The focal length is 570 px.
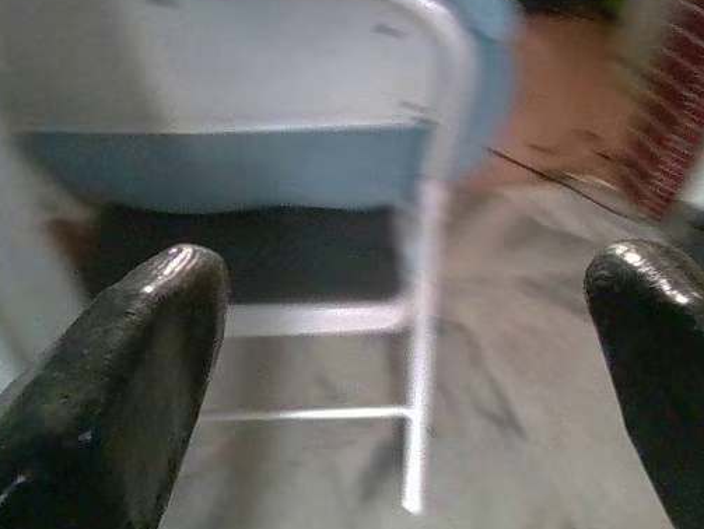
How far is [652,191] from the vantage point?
1.25 m

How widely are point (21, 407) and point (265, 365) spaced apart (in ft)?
3.08

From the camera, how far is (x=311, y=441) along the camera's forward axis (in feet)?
2.93

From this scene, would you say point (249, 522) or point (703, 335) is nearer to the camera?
point (703, 335)

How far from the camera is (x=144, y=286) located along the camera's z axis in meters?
0.08

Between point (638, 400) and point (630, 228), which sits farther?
point (630, 228)

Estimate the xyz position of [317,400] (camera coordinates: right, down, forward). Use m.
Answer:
(-0.057, 0.224, 0.937)

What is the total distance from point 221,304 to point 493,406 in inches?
35.39

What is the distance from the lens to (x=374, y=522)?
2.654 feet

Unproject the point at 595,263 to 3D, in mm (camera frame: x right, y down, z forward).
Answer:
(42, 0, 96)

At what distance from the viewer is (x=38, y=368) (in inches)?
2.55

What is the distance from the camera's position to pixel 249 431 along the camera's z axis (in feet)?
2.97

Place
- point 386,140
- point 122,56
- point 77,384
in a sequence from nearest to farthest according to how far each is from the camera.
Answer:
point 77,384 < point 122,56 < point 386,140

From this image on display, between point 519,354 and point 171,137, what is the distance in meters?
0.73

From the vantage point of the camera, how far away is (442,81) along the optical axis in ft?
1.46

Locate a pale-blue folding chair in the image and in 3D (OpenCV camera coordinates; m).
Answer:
(273,123), at (-0.067, -0.121, 0.479)

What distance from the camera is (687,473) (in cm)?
7.2

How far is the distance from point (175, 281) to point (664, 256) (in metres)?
0.07
